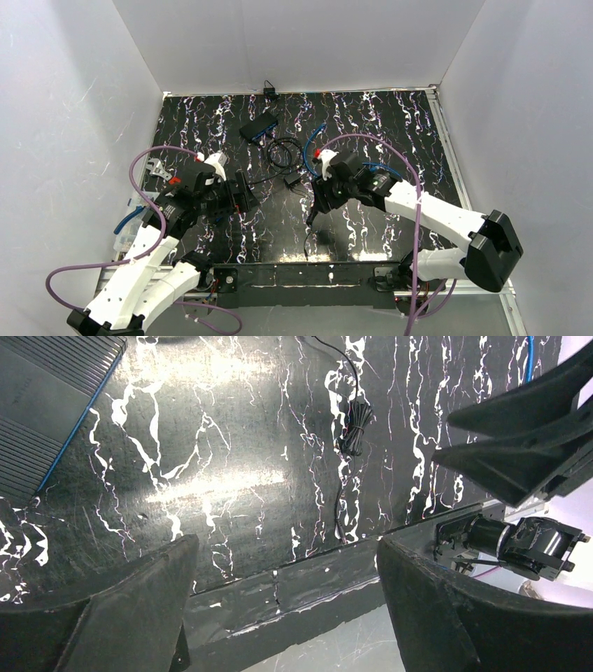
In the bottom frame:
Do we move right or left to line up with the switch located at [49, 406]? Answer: Left
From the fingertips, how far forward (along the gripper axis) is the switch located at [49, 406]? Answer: 10.2cm
